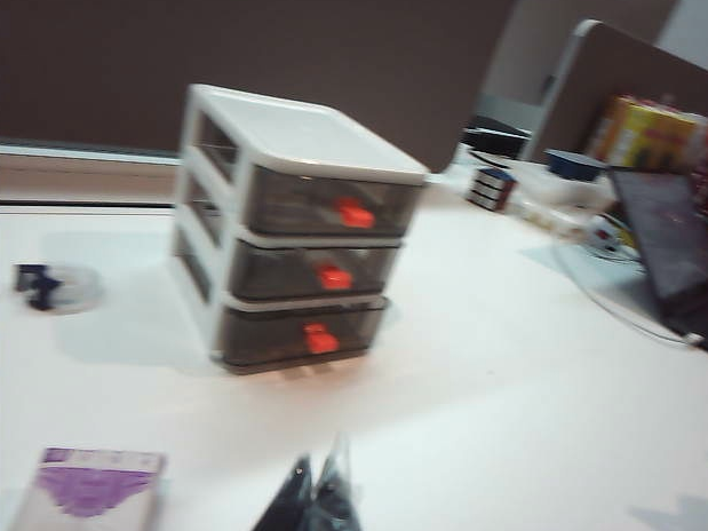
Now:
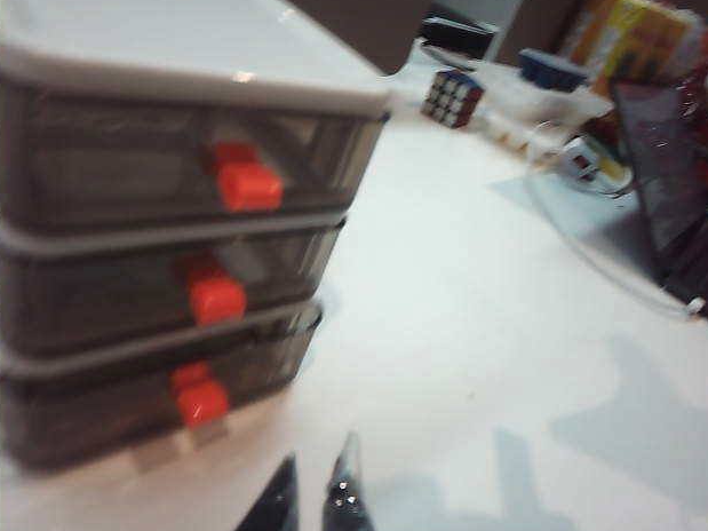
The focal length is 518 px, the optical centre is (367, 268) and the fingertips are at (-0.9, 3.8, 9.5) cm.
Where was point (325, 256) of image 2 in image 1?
[388, 267]
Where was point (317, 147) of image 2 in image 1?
[385, 206]
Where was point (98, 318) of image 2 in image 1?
[275, 284]
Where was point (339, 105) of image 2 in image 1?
[399, 179]
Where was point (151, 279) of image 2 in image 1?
[302, 267]
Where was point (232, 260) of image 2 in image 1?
[340, 265]
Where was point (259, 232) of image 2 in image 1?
[354, 248]
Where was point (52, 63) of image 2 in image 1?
[276, 159]
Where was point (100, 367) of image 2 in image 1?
[271, 313]
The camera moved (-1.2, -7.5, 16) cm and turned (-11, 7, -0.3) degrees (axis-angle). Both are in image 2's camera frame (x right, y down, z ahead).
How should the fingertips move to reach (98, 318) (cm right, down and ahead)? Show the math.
Match in image 1: (275, 284)
Lens distortion: small
Without the rotation = (275, 284) rotated by (11, -7, 0.3) degrees = (206, 182)
Parallax in y = 182 - 318 = -136 px
Pixels from centre = 182 - 268 = -86 px
Depth = (focal length · move down - pixels from centre · move ahead) / parallax = (518 · (-7.5) - (-86) · 16) / (-136) = (-3885 - (-1376)) / (-136) = -2509 / (-136) = 18.4 cm
Right of the camera = (x - centre x) · depth / focal length = (98 - 367) · 18.4 / 518 = -9.6 cm
Down from the camera = (y - centre y) · depth / focal length = (318 - 268) · 18.4 / 518 = 1.8 cm
Offset = (right, down, depth) - fingertips = (-9.6, 1.8, 18.4) - (-0.9, 3.8, 9.5) = (-8.7, -2.0, 8.9) cm
Between the fingers? no
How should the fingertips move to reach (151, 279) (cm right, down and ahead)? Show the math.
Match in image 1: (302, 267)
Lens distortion: small
Without the rotation = (302, 267) rotated by (11, -7, 0.3) degrees = (235, 164)
Parallax in y = 164 - 279 = -115 px
Pixels from centre = 164 - 268 = -104 px
Depth = (focal length · move down - pixels from centre · move ahead) / parallax = (518 · (-7.5) - (-104) · 16) / (-115) = (-3885 - (-1664)) / (-115) = -2221 / (-115) = 19.3 cm
Right of the camera = (x - centre x) · depth / focal length = (151 - 367) · 19.3 / 518 = -8.0 cm
Down from the camera = (y - centre y) · depth / focal length = (279 - 268) · 19.3 / 518 = 0.4 cm
Offset = (right, down, depth) - fingertips = (-8.0, 0.4, 19.3) - (-0.9, 3.8, 9.5) = (-7.1, -3.4, 9.8) cm
Between the fingers? no
